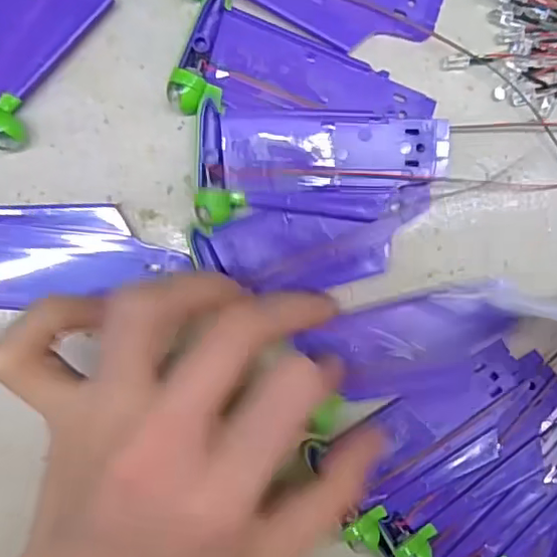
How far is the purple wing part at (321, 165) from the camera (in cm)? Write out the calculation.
Opposite edges: (198, 158), (445, 173)
Real size ≈ 9.1 cm
Size in pixels = √((445 − 198)² + (173 − 158)²) = 247 px
Focal length ≈ 570 px
Distance from the camera = focal length × real size / size in pixels = 570 × 9.1 / 247 = 21.0 cm
